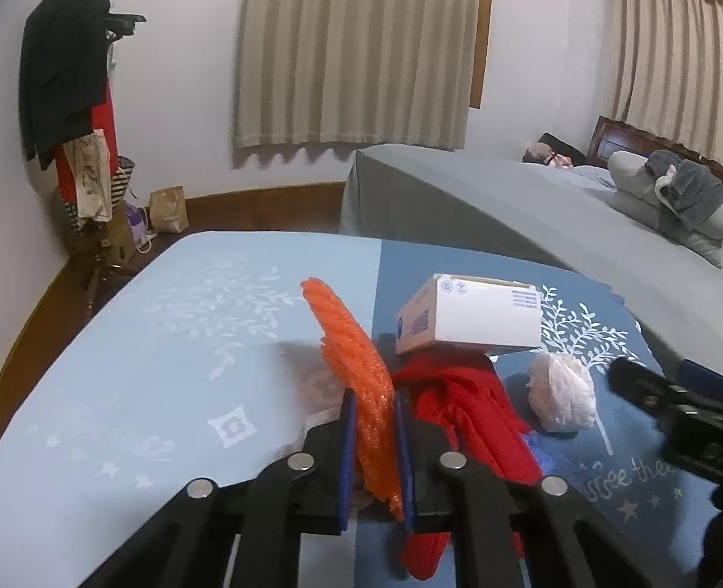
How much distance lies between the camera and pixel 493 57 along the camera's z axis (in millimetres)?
1908

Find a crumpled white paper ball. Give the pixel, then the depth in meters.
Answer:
(564, 393), 0.164 meters

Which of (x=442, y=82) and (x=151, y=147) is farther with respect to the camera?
(x=442, y=82)

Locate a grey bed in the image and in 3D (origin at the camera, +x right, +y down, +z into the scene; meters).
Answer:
(564, 226), at (0.528, -0.185, 0.738)

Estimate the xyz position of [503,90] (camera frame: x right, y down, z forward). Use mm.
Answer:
(1099, -1640, 2090)

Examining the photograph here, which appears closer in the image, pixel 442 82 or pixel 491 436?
pixel 491 436

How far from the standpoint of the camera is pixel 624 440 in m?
0.165

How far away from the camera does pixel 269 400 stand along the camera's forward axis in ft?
0.638

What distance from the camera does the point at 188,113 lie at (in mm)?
1477

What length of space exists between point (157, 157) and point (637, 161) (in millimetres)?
2537

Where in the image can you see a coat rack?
(73, 107)

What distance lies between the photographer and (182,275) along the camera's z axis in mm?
316

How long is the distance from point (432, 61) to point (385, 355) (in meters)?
2.220

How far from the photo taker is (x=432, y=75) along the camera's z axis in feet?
5.900

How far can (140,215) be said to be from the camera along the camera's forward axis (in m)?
1.557

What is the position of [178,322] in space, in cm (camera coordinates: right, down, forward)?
(-15.6, 2.3, 25.0)

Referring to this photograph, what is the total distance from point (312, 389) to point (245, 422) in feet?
0.163

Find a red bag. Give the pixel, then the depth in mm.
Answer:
(461, 415), 131 mm

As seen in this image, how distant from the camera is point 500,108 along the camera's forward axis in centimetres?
217.2

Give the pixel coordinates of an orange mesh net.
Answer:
(356, 371)

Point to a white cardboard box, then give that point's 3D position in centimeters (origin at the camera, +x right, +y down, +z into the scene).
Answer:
[475,320], at (5.0, 1.1, 13.9)

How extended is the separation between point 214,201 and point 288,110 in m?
0.685
